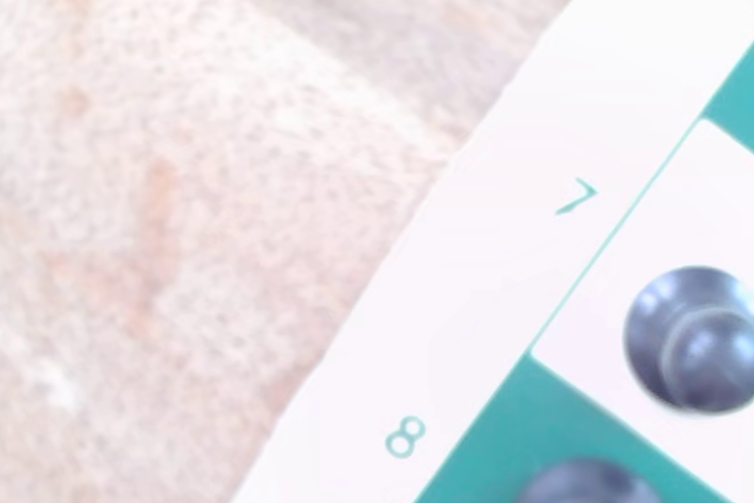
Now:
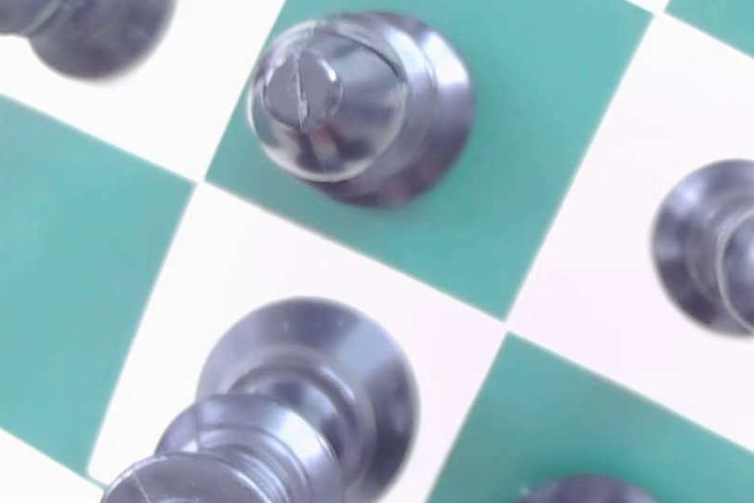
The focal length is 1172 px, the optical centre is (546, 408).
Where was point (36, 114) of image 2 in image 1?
[612, 420]
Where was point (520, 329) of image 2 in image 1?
out of view
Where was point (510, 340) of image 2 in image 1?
out of view
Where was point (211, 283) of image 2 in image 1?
out of view
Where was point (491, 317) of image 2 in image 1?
out of view
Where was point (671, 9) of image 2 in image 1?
out of view
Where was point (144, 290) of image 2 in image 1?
out of view
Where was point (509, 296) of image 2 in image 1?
out of view
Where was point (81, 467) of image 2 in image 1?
out of view
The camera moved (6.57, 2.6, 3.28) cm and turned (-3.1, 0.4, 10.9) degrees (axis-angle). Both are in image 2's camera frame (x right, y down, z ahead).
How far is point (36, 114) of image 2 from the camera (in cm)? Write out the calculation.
In image 1: (612, 420)
Lens distortion: too large to triangulate
Depth ~ 11.9 cm
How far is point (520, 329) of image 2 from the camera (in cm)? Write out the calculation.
In image 1: out of view, so can't triangulate
Depth ~ 12.5 cm
